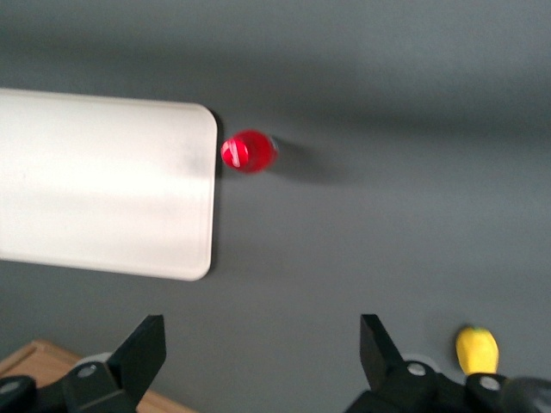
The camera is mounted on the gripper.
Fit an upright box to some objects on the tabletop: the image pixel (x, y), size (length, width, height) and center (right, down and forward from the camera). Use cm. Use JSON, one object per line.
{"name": "red bottle", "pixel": [248, 151], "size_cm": [4.7, 4.2, 17.5], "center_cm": [-2.2, -6.7, 40.3]}

